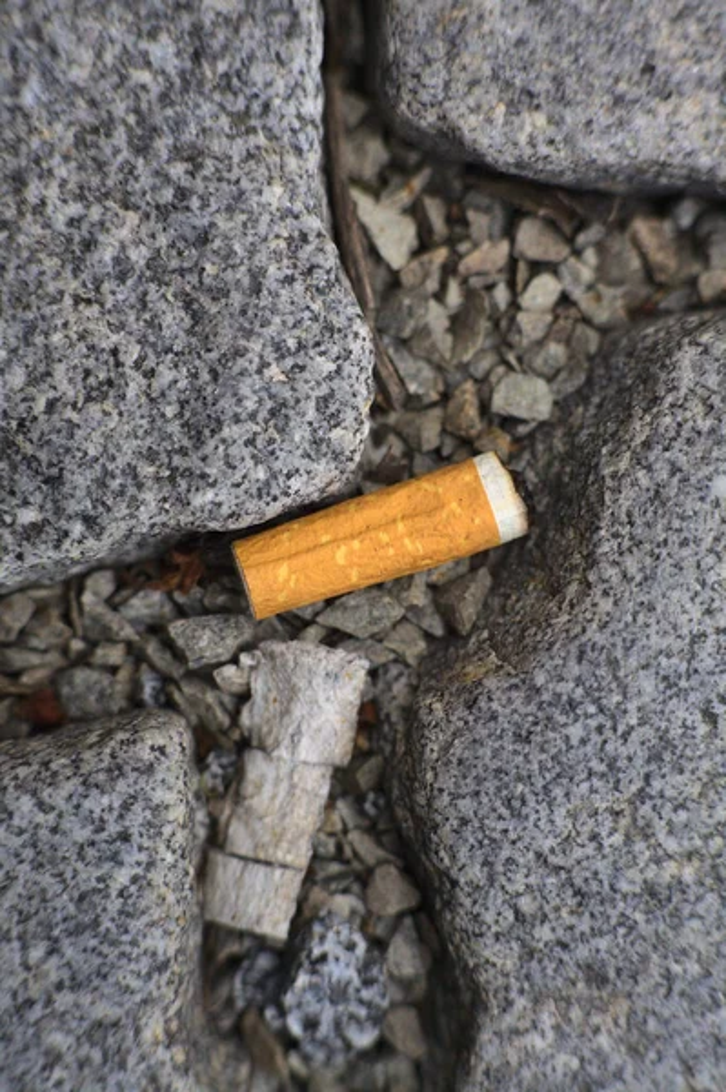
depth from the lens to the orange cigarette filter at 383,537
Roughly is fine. around 12 centimeters
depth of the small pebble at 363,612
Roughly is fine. around 12 centimeters
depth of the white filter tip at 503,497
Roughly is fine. around 12 centimeters
